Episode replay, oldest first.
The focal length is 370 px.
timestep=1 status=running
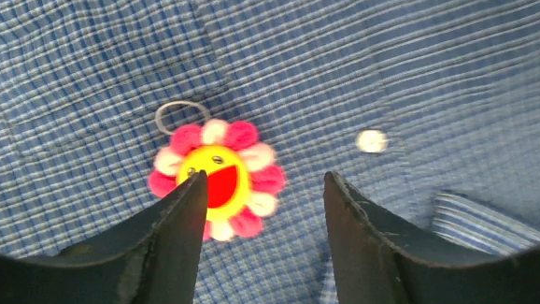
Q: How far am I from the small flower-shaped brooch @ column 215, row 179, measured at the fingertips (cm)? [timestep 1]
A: 3.6 cm
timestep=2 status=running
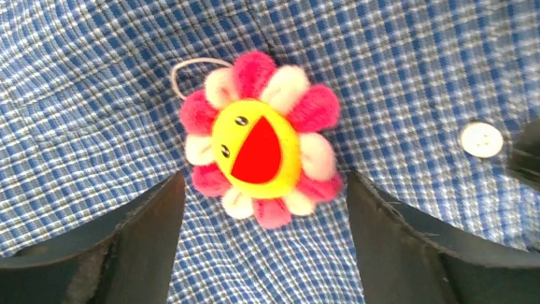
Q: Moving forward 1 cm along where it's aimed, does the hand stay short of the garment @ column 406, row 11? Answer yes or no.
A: yes
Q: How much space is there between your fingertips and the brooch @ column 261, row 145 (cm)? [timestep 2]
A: 2.5 cm
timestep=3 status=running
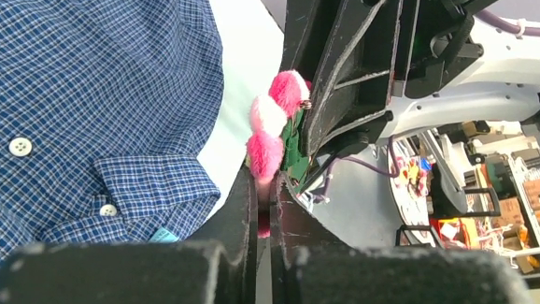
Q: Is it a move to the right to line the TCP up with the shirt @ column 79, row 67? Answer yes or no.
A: no
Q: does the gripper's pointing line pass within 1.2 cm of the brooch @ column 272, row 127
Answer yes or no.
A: no
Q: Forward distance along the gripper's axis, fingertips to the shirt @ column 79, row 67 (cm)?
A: 15.2 cm
